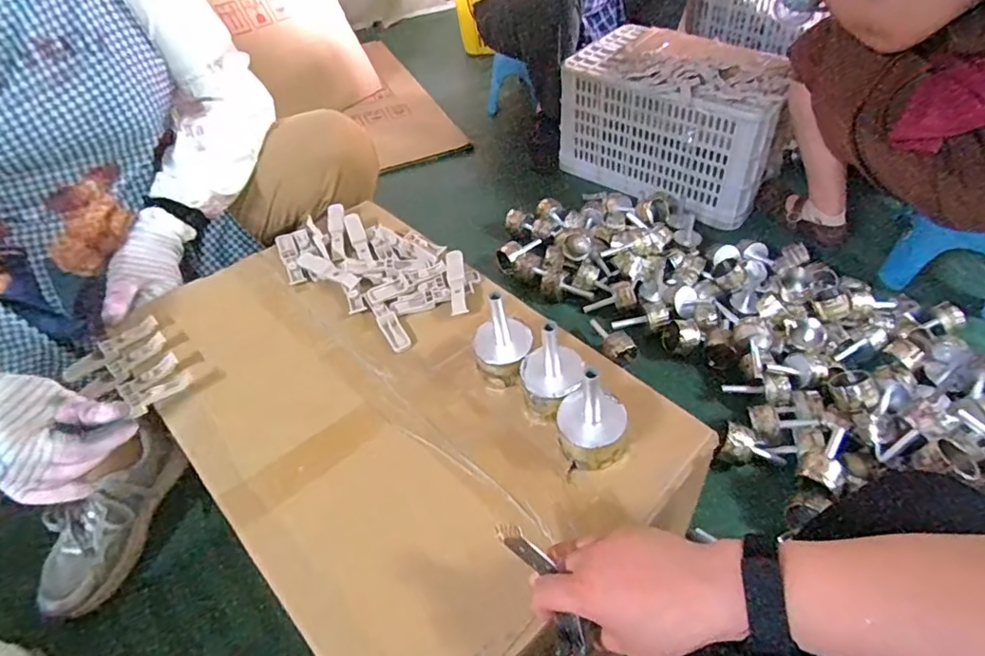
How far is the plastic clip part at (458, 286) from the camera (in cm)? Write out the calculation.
Opposite edges: (451, 250), (461, 315)
Actual span ≈ 7.9 cm
Span in the image = √((461 - 451)² + (315 - 250)²) = 66 px
Focal length ≈ 550 px
Depth = focal length · actual span / span in the image = 550 · 7.9 / 66 = 65.8 cm
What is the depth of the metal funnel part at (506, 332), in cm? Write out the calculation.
Opposite edges: (495, 290), (507, 384)
Actual span ≈ 9.5 cm
Span in the image = √((507 - 495)² + (384 - 290)²) = 95 px
Depth = focal length · actual span / span in the image = 550 · 9.5 / 95 = 55.0 cm
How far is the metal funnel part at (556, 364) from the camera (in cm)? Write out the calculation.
Opposite edges: (550, 321), (547, 419)
Actual span ≈ 9.4 cm
Span in the image = √((550 - 547)² + (419 - 321)²) = 98 px
Depth = focal length · actual span / span in the image = 550 · 9.4 / 98 = 52.8 cm
